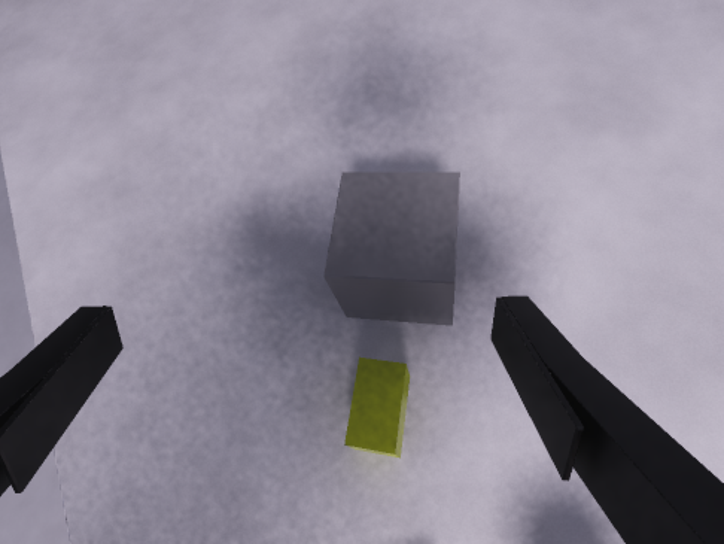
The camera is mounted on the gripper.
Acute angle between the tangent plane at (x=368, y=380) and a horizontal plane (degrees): 0
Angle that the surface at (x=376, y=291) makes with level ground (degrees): 90
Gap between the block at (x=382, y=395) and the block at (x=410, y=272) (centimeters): 2.5
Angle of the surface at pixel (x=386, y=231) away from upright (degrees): 90
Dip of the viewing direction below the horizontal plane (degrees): 64
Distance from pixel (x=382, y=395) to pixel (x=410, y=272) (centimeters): 5.1
